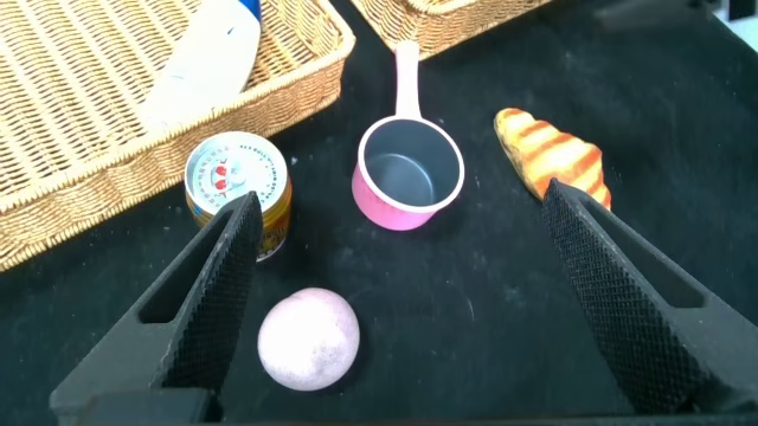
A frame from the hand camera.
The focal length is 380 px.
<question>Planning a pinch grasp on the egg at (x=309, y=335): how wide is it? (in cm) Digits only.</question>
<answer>6.6</answer>
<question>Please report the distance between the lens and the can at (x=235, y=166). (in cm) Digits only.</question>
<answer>23.7</answer>
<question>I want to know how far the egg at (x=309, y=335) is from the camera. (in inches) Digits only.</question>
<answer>9.6</answer>
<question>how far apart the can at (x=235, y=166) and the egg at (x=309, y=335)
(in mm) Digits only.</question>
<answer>117</answer>
